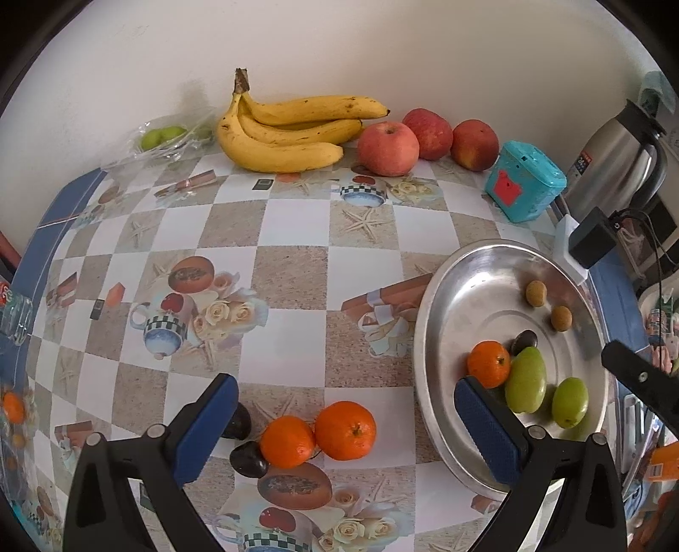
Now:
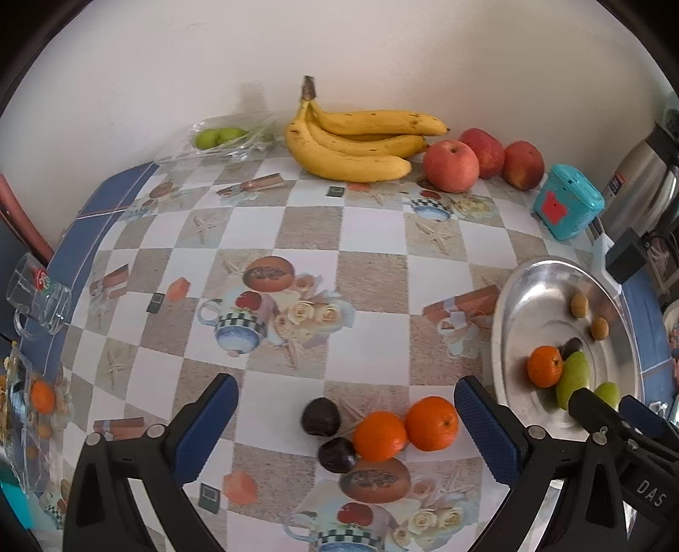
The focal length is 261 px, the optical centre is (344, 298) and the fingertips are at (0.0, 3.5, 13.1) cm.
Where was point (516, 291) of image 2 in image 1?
[452, 279]
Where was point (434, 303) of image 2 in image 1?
[356, 297]
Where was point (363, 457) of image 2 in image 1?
[272, 464]
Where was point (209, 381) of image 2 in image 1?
[140, 383]
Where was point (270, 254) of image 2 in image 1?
[193, 254]
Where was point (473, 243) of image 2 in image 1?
[408, 228]
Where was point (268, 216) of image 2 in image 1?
[196, 215]
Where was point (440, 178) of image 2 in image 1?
[374, 162]
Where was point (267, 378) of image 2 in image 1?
[187, 381]
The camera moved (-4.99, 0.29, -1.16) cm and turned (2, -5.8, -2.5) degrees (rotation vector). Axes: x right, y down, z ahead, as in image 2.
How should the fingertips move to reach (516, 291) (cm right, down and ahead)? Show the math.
In image 1: (452, 279)
Lens distortion: too large to triangulate
Depth ≈ 20.7 cm
Right of the camera ≈ 16.2 cm
Down from the camera ≈ -0.7 cm
From the fingertips = (right, down, depth) − fingertips = (16.2, -0.7, 20.7) − (0.0, 3.5, 13.1) = (16.2, -4.2, 7.6) cm
Between the fingers? no
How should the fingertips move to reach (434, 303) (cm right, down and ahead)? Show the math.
In image 1: (356, 297)
Lens distortion: too large to triangulate
Depth ≈ 22.6 cm
Right of the camera ≈ 8.2 cm
Down from the camera ≈ 0.4 cm
From the fingertips = (right, down, depth) − fingertips = (8.2, 0.4, 22.6) − (0.0, 3.5, 13.1) = (8.2, -3.1, 9.5) cm
Between the fingers? no
